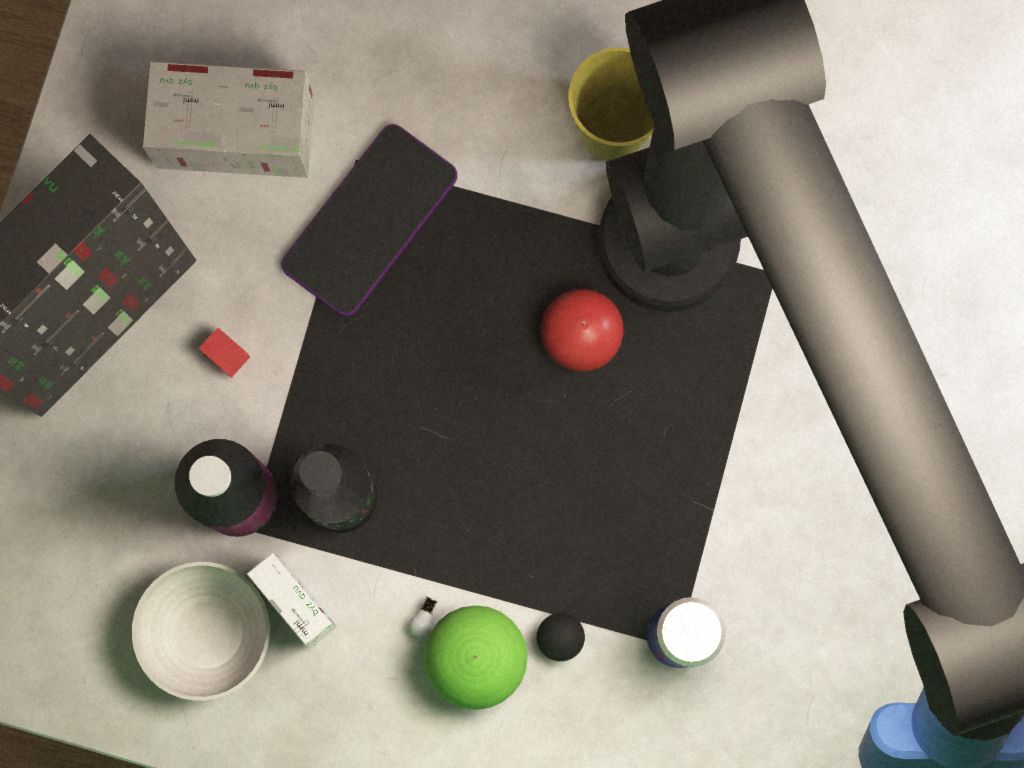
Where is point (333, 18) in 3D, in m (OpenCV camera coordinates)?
(-0.153, -0.313, 1.954)

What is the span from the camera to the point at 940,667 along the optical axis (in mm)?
1453

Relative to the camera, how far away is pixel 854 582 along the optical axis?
6.214 ft

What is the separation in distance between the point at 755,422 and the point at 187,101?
54.0 cm

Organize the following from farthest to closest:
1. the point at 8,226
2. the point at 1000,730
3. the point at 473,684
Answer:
the point at 473,684, the point at 8,226, the point at 1000,730

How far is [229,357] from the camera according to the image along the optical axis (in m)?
1.890

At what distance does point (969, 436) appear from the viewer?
6.268 ft

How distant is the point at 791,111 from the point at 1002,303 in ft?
1.980

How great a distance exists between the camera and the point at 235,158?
1878 millimetres

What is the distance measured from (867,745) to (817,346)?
337 millimetres

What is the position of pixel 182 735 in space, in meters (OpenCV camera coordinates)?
(-0.271, 0.289, 1.874)

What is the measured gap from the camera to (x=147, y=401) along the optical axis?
1.910 meters

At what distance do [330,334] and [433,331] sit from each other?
8.7 centimetres

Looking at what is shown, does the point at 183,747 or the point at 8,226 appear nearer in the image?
the point at 8,226

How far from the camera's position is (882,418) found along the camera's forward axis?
4.663 feet

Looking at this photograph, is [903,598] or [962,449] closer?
[962,449]

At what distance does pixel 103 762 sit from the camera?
2664mm
